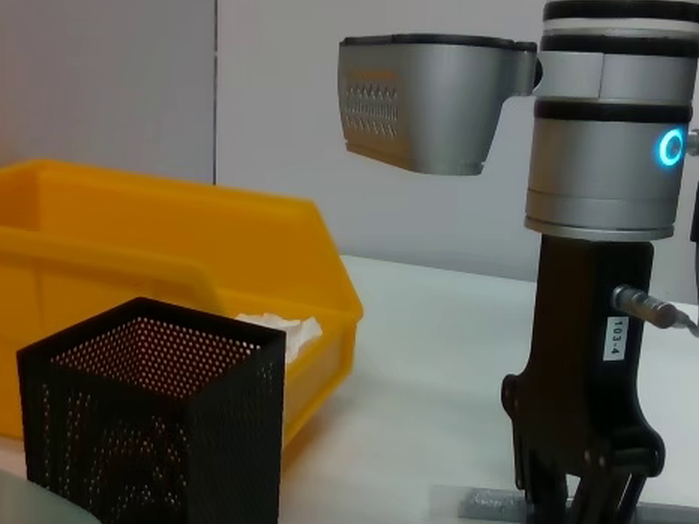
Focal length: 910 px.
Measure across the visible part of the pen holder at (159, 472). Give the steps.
Physical size: about 9.9 cm
Edge pixels: (27, 473), (280, 483)
Size in the image = sqrt((280 - 27)^2 + (483 - 473)^2) = 253 px
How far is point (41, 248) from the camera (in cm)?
42.0
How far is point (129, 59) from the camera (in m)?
0.67
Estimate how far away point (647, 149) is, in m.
0.31
